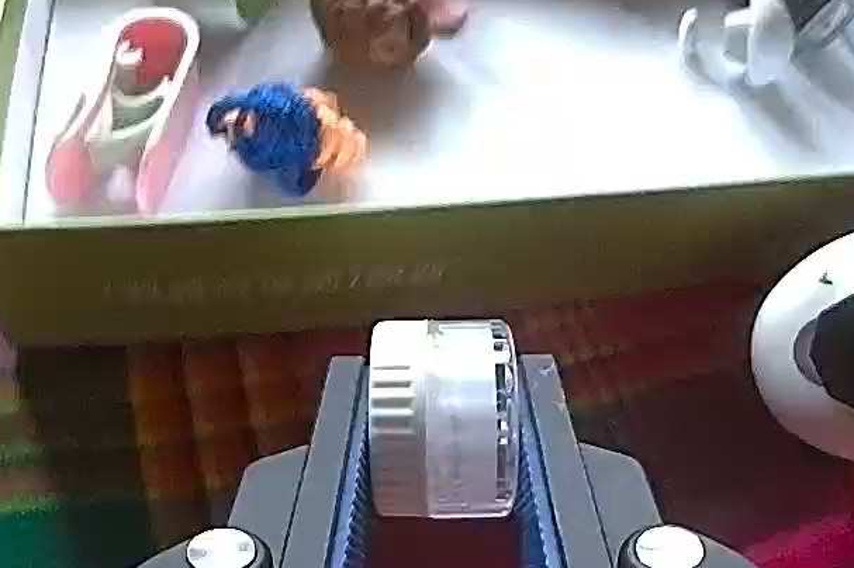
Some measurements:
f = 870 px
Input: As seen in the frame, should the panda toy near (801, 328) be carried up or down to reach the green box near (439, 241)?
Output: up
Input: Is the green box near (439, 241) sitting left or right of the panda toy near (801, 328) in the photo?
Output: left
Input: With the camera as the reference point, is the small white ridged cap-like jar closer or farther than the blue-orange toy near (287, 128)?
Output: closer
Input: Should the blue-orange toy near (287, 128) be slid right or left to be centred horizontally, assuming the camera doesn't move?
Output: right
